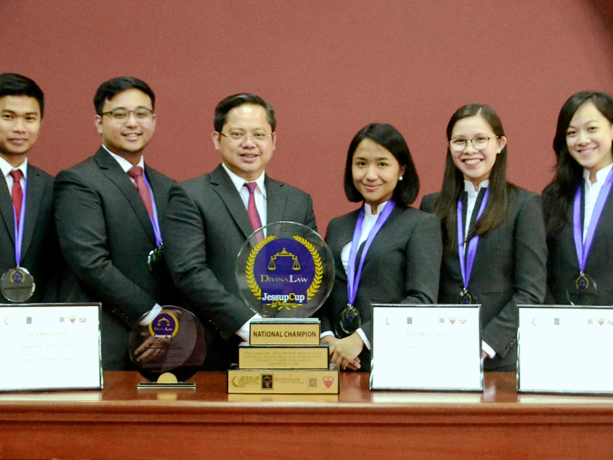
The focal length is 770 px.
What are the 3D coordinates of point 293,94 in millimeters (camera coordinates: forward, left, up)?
(3795, 63, 672)

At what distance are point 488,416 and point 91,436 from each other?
32.7 inches

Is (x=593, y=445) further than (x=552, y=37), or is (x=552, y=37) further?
(x=552, y=37)

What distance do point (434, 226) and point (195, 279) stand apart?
0.75 metres

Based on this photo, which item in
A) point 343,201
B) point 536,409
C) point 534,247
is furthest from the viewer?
point 343,201

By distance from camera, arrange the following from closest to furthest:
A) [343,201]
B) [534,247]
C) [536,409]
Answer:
[536,409]
[534,247]
[343,201]

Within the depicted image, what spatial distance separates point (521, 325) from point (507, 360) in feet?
2.14

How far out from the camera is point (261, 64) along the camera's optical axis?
12.5 feet

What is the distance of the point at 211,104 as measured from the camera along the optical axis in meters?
3.78

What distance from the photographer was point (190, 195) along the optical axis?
7.91ft

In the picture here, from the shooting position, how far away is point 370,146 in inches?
94.7

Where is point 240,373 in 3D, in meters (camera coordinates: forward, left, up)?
(1.76, 0.15, -0.33)

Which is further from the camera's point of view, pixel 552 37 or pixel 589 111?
pixel 552 37

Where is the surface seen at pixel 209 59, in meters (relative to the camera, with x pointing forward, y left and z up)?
(3.79, 0.48, 0.85)

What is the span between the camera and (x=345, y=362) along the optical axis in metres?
2.19

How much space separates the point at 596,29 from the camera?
12.6 feet

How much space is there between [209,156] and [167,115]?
0.29m

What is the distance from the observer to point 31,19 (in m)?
3.77

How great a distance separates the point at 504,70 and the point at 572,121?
48.3 inches

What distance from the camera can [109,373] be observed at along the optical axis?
2.12 metres

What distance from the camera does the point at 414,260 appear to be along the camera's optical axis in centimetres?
230

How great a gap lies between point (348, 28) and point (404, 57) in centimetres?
31

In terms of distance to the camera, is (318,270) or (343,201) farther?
(343,201)
